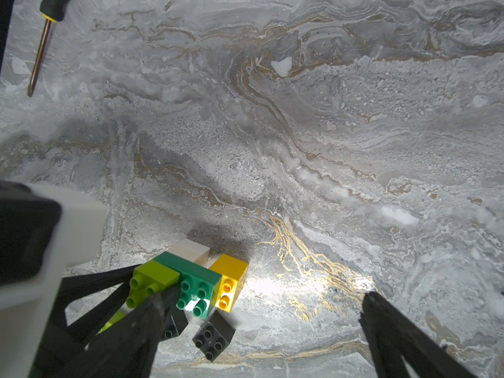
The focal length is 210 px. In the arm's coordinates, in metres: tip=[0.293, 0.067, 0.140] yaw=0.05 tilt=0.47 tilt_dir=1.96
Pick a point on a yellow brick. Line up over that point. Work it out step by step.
Yellow brick: at (227, 265)
Where the gripper would land: (288, 232)
Offset right in the picture ≈ -0.062 m
Offset up in the picture ≈ -0.031 m
Picture right, in the arm's axes = (cos(yaw), sin(yaw)) = (cos(0.05), sin(0.05)) = (0.999, 0.050)
Picture up, in the arm's axes = (-sin(yaw), cos(yaw)) = (-0.050, 0.999)
Move = offset right × picture right + offset up × picture up = -0.062 × (0.999, 0.050) + (-0.031) × (-0.050, 0.999) = (-0.060, -0.034) m
Goal = tip + move = (0.293, 0.067) + (-0.060, -0.034) = (0.233, 0.033) m
Distance to move = √((-0.060)² + (-0.034)²) = 0.069 m
Lined up before moving (within 0.02 m)? 0.069 ≥ 0.02, so no
